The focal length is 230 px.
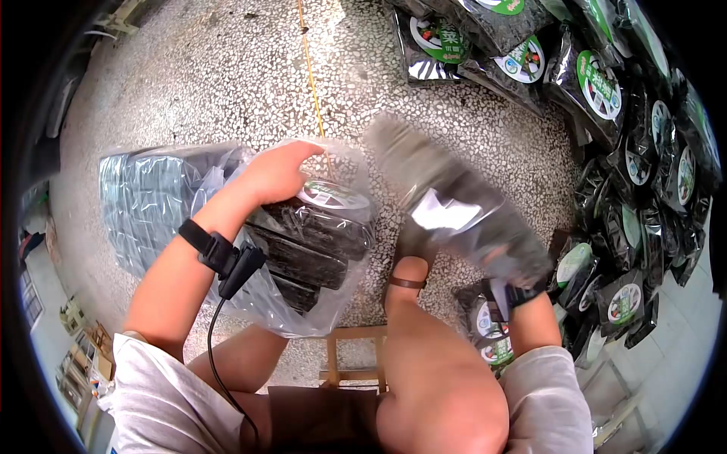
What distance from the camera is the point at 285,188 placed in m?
0.248

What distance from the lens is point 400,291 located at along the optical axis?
18.51 inches

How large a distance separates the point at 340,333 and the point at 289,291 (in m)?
0.289

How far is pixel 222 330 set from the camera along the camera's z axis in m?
0.670

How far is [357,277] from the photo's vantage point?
557mm

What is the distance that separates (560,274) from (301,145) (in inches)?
27.65

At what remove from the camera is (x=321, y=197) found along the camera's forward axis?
32.2 cm

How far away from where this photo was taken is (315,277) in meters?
0.341

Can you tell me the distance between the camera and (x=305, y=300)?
1.165ft

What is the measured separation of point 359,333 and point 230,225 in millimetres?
515

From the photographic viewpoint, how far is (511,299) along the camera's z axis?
0.967 ft

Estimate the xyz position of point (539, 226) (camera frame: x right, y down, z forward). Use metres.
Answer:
(0.440, -0.036, 0.503)

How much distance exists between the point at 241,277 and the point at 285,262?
0.306ft

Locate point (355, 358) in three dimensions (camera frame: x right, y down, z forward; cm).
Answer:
(-6.0, 39.1, 70.1)

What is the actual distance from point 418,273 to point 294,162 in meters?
0.354

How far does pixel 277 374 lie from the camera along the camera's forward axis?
0.779 metres

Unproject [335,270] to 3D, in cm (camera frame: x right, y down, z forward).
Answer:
(-5.7, 4.4, 33.5)
